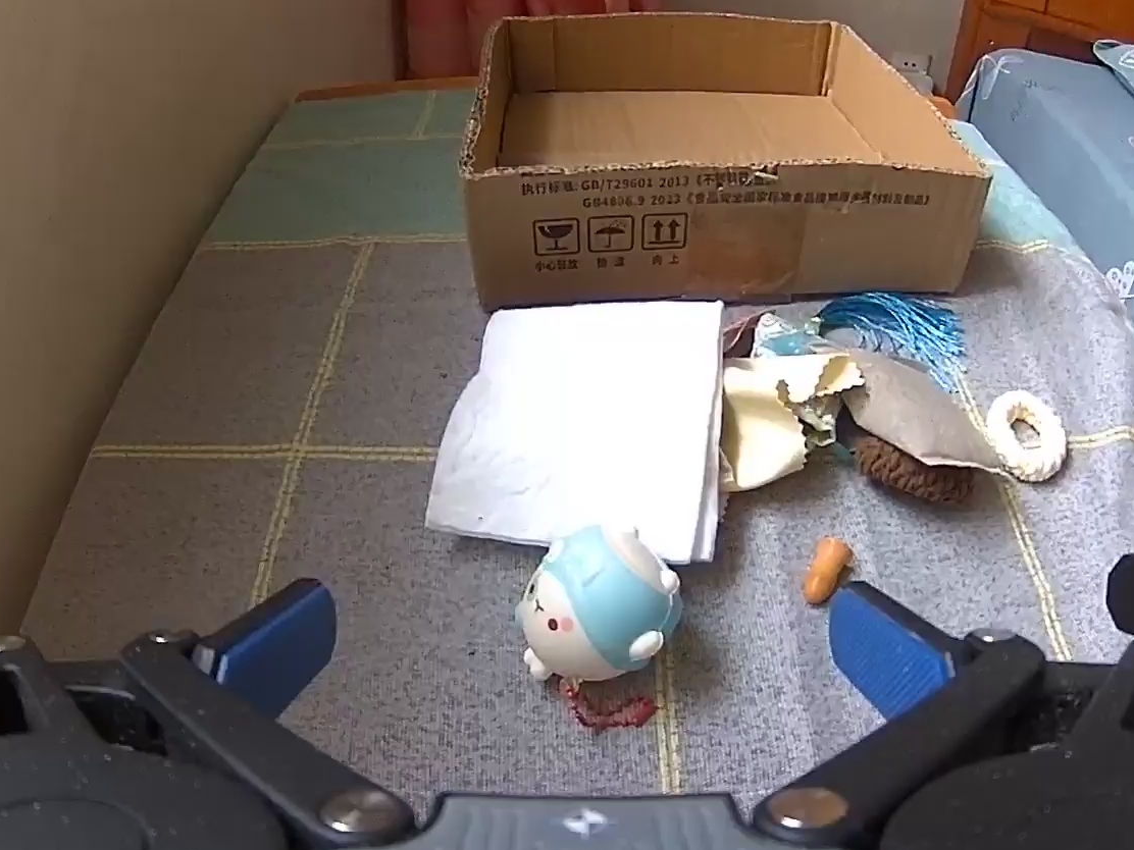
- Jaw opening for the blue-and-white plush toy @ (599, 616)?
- roughly 1.8 inches
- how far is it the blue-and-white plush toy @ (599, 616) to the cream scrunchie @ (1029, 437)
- roughly 9.1 inches
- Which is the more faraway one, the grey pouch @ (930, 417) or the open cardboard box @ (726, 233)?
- the open cardboard box
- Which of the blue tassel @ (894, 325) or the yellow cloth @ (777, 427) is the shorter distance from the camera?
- the yellow cloth
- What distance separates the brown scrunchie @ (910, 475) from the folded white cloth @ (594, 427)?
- roughly 4.8 inches
